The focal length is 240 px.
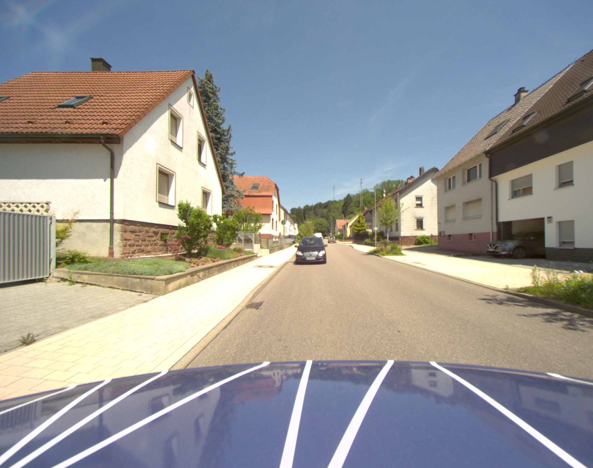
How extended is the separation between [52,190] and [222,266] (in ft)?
18.5

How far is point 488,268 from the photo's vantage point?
1023cm

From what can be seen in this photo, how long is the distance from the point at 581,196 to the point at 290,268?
1373 cm

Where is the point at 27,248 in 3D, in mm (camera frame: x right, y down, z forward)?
(-5708, 321, 5468)

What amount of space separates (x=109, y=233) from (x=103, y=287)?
266cm

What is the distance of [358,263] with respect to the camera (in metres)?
14.1

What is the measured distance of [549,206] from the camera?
1143 centimetres

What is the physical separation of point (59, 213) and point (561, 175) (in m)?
20.6

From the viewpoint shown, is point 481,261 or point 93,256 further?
point 481,261

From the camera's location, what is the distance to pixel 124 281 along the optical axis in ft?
19.2

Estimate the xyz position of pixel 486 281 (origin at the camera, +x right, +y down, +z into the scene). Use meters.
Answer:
(6.56, 1.63, 7.86)

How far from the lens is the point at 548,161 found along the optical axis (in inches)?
451

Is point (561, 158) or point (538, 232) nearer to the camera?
point (561, 158)

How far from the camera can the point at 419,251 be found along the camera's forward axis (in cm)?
2124

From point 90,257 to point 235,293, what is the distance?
196 inches

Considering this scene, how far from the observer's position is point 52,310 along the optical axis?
186 inches

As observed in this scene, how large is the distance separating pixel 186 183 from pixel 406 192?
28.8 metres

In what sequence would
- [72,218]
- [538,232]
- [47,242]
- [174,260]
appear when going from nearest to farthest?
[47,242] → [72,218] → [174,260] → [538,232]

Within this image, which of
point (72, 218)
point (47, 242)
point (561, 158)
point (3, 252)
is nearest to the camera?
point (3, 252)

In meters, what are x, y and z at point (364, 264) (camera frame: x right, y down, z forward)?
(3.99, 1.78, 13.65)

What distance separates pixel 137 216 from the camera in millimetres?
8602

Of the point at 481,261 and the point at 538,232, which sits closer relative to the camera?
the point at 481,261

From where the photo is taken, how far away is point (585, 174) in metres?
9.86
